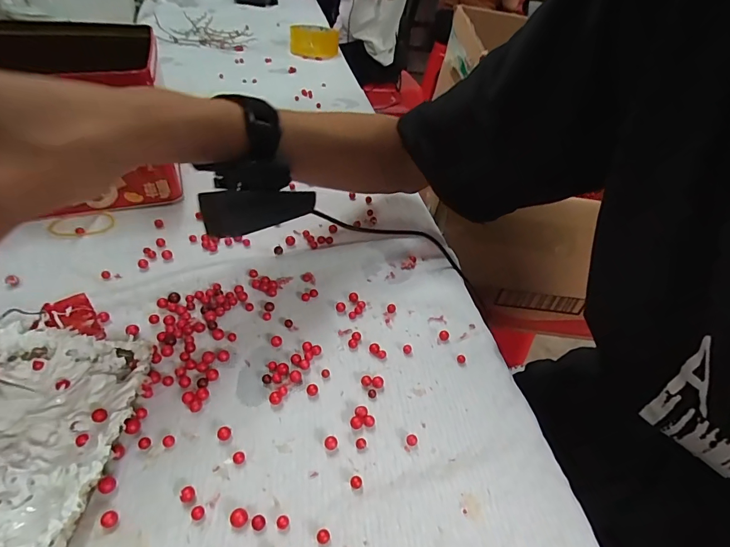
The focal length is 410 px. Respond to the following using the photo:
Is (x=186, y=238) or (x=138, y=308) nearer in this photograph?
(x=138, y=308)

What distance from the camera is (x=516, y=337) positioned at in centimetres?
78.9

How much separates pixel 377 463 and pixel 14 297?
294 millimetres

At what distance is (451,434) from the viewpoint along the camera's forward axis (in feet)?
0.840

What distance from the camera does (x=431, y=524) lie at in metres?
0.215

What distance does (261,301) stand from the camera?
32.5cm

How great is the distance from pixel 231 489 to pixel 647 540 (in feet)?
1.035

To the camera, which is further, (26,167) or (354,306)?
(354,306)

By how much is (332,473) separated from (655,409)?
0.240 m

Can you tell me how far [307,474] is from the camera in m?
0.230

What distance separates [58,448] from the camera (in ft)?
0.731

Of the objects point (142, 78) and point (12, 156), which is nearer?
point (12, 156)

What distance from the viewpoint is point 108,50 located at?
1.593 ft

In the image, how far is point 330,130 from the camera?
30.6 cm

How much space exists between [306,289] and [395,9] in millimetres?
1532

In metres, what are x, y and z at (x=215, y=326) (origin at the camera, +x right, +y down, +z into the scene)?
(-0.109, 0.038, 0.298)

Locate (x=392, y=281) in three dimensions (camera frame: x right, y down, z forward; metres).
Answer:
(0.024, 0.007, 0.358)

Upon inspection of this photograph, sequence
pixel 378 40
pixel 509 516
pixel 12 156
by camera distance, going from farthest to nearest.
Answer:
pixel 378 40 → pixel 509 516 → pixel 12 156

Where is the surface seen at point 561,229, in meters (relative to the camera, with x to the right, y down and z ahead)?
(0.270, -0.060, 0.560)

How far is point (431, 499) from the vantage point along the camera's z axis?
222 millimetres

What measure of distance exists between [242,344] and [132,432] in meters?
0.084

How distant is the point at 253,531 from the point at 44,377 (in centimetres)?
16.6

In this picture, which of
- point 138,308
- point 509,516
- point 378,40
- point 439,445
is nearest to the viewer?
point 509,516
